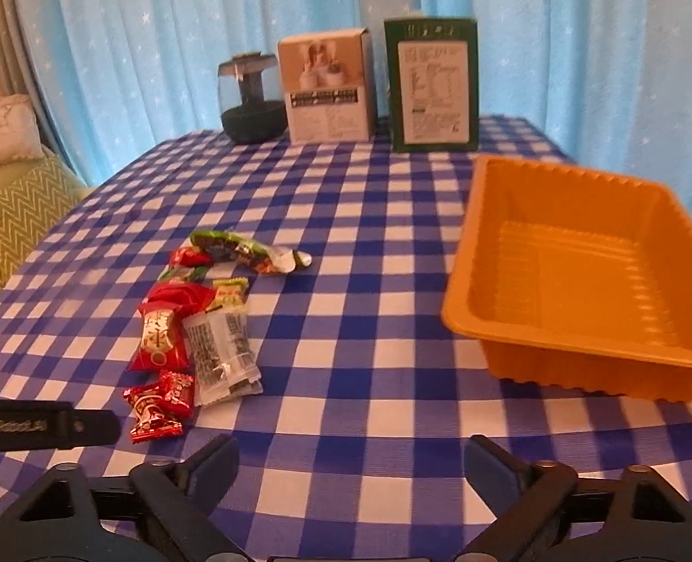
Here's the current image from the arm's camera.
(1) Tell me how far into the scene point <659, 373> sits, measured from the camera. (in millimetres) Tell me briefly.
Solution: Along the camera's viewing axis, point <659, 373> is 200 mm out.
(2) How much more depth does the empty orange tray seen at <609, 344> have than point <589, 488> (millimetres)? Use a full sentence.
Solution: The empty orange tray seen at <609, 344> is more remote from the camera than point <589, 488> by 115 mm.
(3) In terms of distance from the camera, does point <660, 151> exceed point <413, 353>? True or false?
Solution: true
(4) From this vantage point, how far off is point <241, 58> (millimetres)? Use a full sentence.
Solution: From the viewpoint of this photo, point <241, 58> is 666 mm away.
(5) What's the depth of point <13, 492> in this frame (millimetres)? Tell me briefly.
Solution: Point <13, 492> has a depth from the camera of 208 mm.
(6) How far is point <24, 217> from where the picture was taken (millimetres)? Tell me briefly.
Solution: The camera sees point <24, 217> at a depth of 1034 mm.
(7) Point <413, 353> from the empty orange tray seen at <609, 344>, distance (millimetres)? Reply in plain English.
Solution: Straight-line distance, point <413, 353> to the empty orange tray seen at <609, 344>: 133 mm.
